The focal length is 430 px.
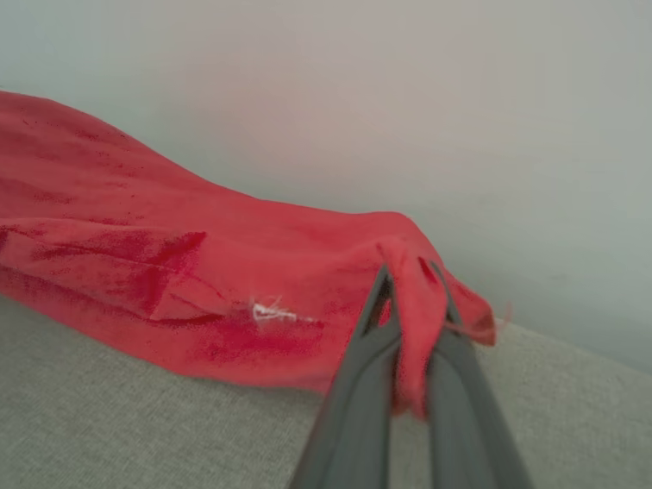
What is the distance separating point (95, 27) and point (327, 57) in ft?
0.834

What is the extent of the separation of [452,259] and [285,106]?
20.8 cm

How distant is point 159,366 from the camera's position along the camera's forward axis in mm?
204

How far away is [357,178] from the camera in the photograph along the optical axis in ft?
1.294

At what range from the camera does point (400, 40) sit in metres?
0.296

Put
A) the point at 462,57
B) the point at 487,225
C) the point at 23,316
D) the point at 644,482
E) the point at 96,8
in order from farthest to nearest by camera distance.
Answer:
1. the point at 96,8
2. the point at 487,225
3. the point at 462,57
4. the point at 23,316
5. the point at 644,482

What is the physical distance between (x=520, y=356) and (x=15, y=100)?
1.031 ft

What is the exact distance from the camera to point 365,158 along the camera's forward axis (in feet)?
1.235

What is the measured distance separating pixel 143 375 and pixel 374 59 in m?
0.255

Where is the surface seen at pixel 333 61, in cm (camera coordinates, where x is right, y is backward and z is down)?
(0.6, -33.4, -14.3)

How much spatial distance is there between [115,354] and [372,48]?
0.834ft

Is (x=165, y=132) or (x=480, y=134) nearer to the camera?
(x=480, y=134)

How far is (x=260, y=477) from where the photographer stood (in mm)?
167

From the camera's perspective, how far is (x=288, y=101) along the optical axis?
1.246ft

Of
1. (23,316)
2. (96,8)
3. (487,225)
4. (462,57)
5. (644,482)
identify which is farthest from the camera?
(96,8)

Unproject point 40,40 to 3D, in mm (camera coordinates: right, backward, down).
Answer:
(-303, -501, -220)

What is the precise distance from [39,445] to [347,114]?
28.8 centimetres

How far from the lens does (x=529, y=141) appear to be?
29.0cm

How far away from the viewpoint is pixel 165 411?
18.7 cm

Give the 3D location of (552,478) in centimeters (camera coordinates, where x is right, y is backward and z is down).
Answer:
(9.5, -16.2, 10.0)

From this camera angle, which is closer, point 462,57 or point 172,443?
point 172,443

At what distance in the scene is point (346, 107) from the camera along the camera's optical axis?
35.3 centimetres
